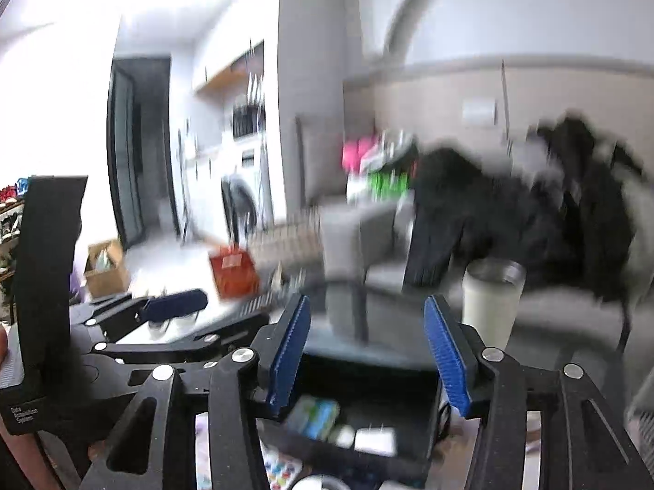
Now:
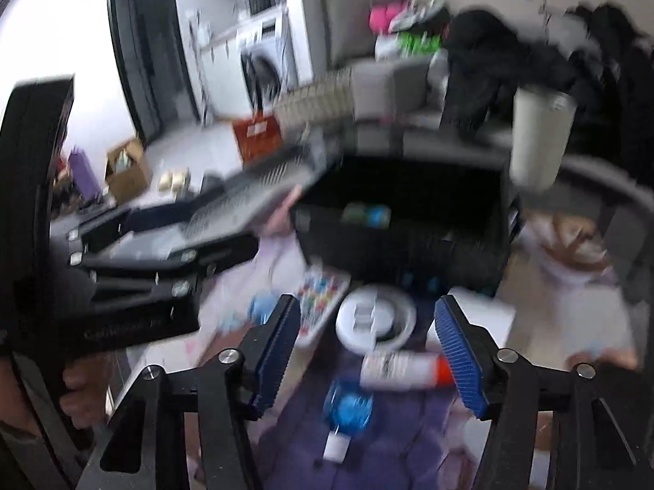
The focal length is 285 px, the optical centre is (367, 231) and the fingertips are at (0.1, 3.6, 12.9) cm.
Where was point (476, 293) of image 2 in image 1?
[406, 486]
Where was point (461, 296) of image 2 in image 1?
[394, 488]
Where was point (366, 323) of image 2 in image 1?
out of view
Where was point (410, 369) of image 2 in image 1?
out of view
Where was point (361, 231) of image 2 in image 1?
[306, 441]
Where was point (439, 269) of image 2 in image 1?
[374, 469]
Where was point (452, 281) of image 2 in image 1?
[386, 476]
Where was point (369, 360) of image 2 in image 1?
out of view
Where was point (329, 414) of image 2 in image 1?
out of view
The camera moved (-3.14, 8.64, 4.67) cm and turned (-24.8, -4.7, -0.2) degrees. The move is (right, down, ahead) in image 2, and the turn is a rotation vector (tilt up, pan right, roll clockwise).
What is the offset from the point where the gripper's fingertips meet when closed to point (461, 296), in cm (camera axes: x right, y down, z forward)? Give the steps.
In image 1: (394, 488)
Lens distortion: large, but it mostly cancels out here
With the camera's turn undone = (394, 488) rotated by (24.8, 4.7, 0.2) degrees = (409, 321)
Shift in x = 409 - 461 = -52 px
Pixels from centre = 409 - 367 = 42 px
Depth = (focal length * move right - pixels from centre * move ahead) / shift = (285 * (-3.14) - 42 * 4.67) / (-52) = (-894.9 - 196.14) / (-52) = -1091.04 / (-52) = 21.0 cm
Right of the camera ~ 7.3 cm
Down from the camera ~ 5.1 cm
Offset = (right, down, depth) - fingertips = (7.3, 5.1, 21.0) - (0.1, 3.6, 12.9) = (7.2, 1.5, 8.1) cm
Between the fingers? no
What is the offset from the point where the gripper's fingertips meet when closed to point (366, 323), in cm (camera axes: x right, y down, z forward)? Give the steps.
In image 1: out of view, so can't triangulate
Depth by eye ~ 20.4 cm
Right of the camera ~ -0.1 cm
Down from the camera ~ 6.8 cm
Offset = (right, down, depth) - fingertips = (-0.1, 6.8, 20.4) - (0.1, 3.6, 12.9) = (-0.2, 3.2, 7.5) cm
Between the fingers? no
